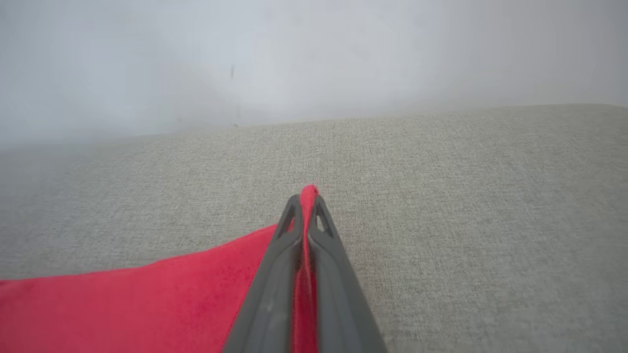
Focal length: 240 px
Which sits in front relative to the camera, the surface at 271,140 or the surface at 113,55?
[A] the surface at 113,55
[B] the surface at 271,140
B
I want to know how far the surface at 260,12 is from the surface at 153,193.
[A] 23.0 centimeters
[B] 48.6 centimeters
A
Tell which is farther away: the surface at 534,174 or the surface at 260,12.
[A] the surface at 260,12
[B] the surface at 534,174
A
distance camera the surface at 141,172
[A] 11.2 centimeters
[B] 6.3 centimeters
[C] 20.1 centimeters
C
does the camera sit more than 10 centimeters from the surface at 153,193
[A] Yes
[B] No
A
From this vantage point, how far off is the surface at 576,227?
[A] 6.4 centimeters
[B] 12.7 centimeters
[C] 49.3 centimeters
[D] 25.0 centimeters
B
